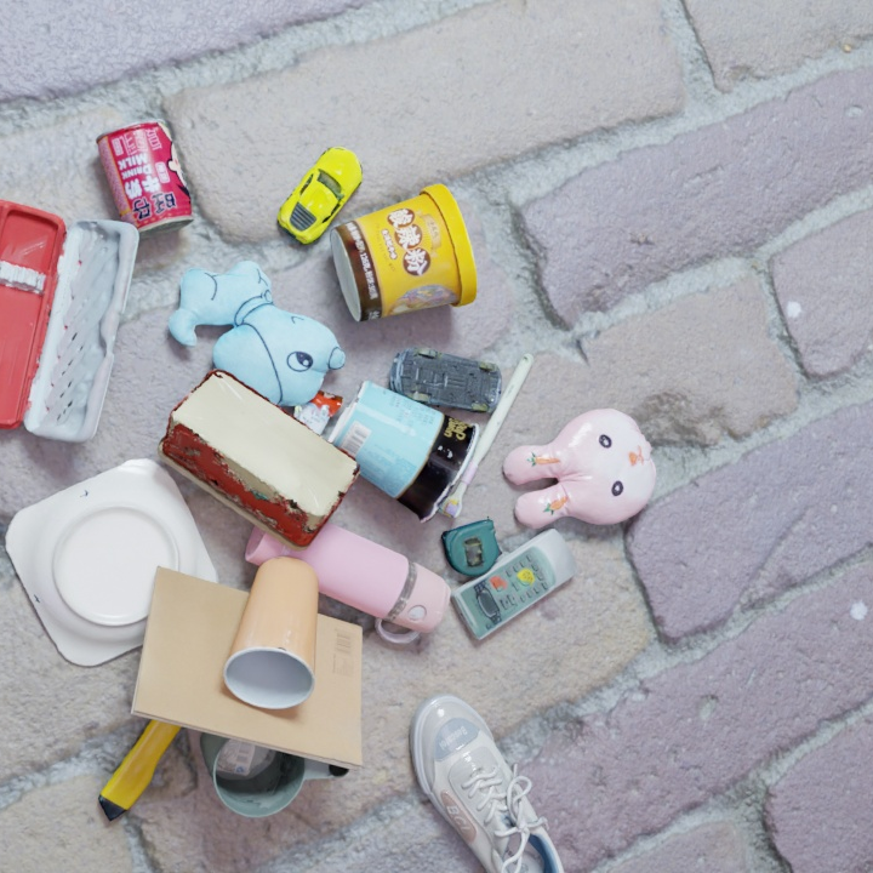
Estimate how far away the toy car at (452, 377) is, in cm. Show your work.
Endpoints: (390, 369), (500, 394)
Real span ~ 11.3 cm
Span in the image = sqrt((500 - 390)**2 + (394 - 369)**2) = 113 px
Focal length ~ 1110 px
Distance from the camera = focal length * real span / span in the image = 1110 * 11.3 / 113 = 111.0 cm
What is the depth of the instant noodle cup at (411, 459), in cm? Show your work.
Endpoints: (342, 407), (454, 487)
Real span ~ 13.2 cm
Span in the image = sqrt((454 - 342)**2 + (487 - 407)**2) = 138 px
Distance from the camera = focal length * real span / span in the image = 1110 * 13.2 / 138 = 106.2 cm
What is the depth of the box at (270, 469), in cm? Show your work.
Endpoints: (176, 405), (335, 511)
Real span ~ 17.3 cm
Span in the image = sqrt((335 - 176)**2 + (511 - 405)**2) = 191 px
Distance from the camera = focal length * real span / span in the image = 1110 * 17.3 / 191 = 100.5 cm
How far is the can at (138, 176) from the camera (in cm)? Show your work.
Endpoints: (129, 125), (162, 228)
Real span ~ 9.8 cm
Span in the image = sqrt((162 - 129)**2 + (228 - 125)**2) = 108 px
Distance from the camera = focal length * real span / span in the image = 1110 * 9.8 / 108 = 100.7 cm
